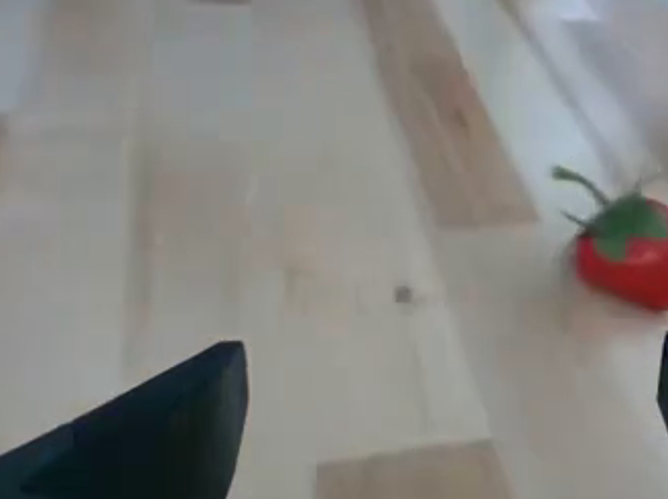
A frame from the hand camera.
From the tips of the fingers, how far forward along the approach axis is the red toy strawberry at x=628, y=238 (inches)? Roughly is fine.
3
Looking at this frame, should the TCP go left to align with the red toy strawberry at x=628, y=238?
No
